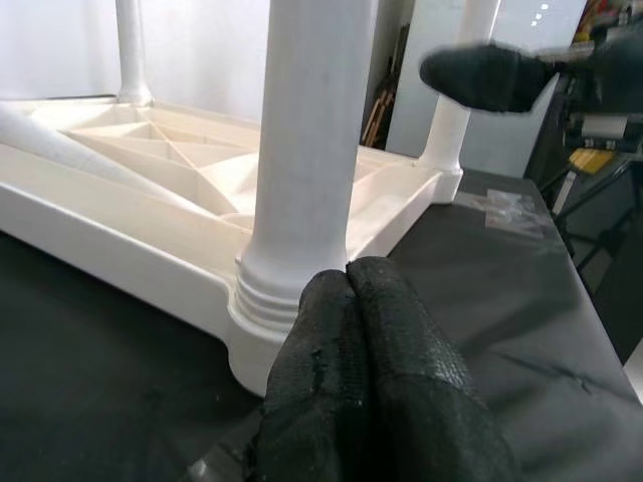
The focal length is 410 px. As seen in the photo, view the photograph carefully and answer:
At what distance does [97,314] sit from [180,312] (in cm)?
4.6

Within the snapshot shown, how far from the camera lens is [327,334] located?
6.5 cm

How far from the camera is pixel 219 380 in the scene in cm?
19.8

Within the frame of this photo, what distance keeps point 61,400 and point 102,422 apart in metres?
0.023

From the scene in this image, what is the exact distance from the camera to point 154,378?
0.636ft

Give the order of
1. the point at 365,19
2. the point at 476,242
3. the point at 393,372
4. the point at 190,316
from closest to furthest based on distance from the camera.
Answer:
1. the point at 393,372
2. the point at 365,19
3. the point at 190,316
4. the point at 476,242

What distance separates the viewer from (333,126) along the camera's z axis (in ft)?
0.533

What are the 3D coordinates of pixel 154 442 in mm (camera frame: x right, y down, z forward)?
(-69, 83, 165)

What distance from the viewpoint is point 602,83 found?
21.0 cm

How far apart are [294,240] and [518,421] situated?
14.9 centimetres

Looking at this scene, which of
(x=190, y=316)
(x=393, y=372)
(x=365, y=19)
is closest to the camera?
(x=393, y=372)

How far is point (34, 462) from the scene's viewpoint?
15.1 cm

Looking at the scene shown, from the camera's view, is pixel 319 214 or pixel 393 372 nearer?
pixel 393 372

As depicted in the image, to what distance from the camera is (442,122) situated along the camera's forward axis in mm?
463

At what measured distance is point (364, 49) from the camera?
0.160 metres

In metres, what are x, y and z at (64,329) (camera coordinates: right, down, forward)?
(-0.135, 0.049, 0.212)

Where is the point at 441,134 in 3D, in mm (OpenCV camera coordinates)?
(131, -116, 467)

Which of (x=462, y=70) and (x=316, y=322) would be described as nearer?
(x=316, y=322)

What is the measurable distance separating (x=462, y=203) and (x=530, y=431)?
363mm

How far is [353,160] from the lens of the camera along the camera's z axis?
0.177m

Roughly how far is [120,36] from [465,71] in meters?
0.494

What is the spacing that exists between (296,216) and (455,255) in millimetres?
251

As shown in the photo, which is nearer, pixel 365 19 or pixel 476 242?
pixel 365 19
